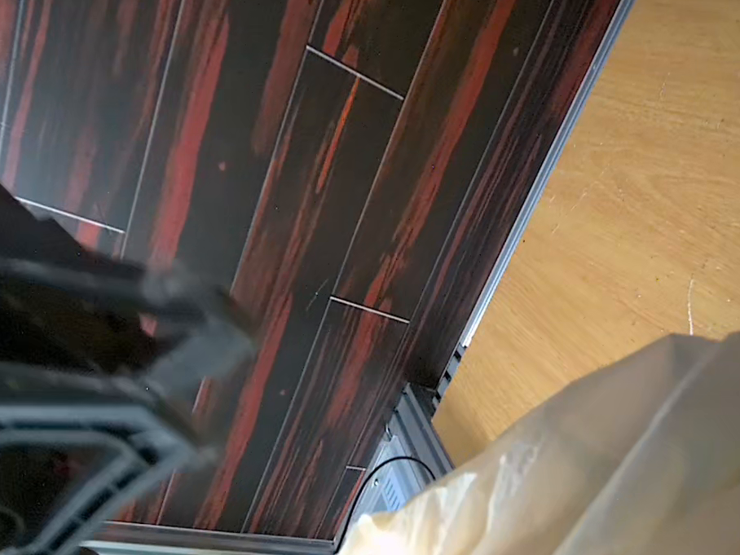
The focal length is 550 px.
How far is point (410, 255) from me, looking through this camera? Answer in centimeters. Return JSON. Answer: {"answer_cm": 68.5}
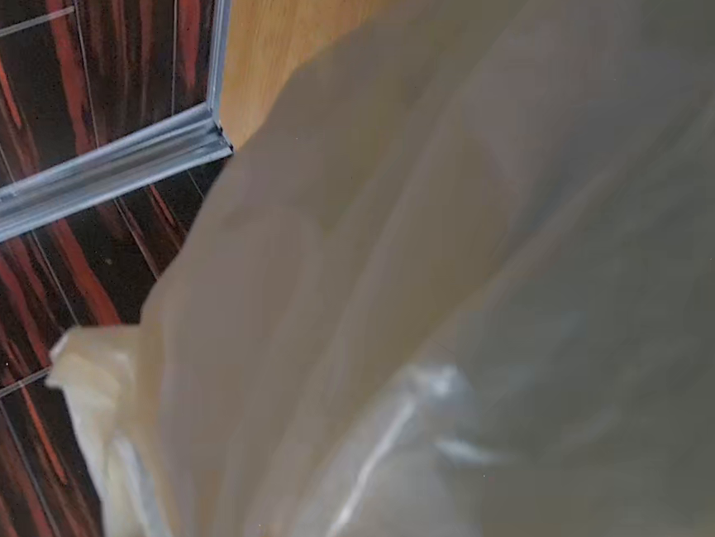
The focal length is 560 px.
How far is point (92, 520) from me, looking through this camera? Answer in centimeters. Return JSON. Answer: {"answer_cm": 56.2}
